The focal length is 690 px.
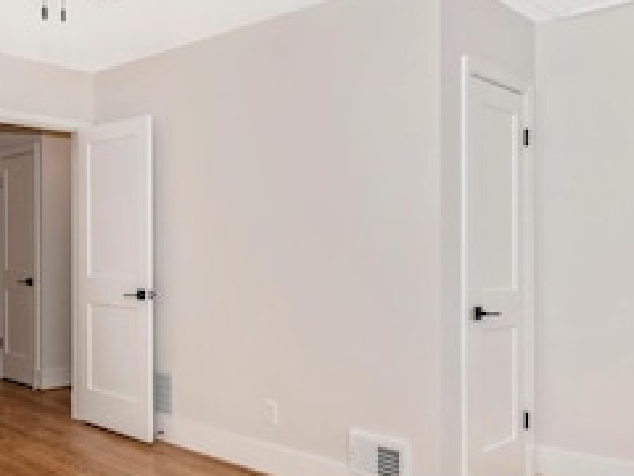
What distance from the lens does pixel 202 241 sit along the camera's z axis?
4.30m

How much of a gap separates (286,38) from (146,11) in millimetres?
789

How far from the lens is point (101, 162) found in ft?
15.5

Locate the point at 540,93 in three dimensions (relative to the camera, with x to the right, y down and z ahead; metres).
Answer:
(1.18, -0.80, 4.20)

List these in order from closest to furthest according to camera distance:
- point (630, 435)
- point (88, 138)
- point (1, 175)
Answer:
point (630, 435), point (88, 138), point (1, 175)

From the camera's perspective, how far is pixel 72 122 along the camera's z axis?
480cm

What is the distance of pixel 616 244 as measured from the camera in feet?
13.1

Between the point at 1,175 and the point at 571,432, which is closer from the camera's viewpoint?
the point at 571,432

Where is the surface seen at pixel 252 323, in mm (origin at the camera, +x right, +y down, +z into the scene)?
(-417, 504, 4039)

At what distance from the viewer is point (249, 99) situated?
409 centimetres

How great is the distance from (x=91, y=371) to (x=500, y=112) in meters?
3.15

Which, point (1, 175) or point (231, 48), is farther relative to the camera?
point (1, 175)

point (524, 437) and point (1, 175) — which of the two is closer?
point (524, 437)

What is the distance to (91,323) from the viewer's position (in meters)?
4.76

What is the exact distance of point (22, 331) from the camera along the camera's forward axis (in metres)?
6.24

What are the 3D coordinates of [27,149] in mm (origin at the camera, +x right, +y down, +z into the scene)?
(-2789, -845, 6240)

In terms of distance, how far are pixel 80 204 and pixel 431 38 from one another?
276 centimetres

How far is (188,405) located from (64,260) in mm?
2568

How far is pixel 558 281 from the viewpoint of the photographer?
413 cm

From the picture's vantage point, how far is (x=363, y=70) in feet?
11.9

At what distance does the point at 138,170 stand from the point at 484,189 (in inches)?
84.6

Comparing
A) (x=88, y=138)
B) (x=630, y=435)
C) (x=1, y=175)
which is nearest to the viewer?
(x=630, y=435)

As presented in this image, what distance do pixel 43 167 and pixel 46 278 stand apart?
1.03 meters
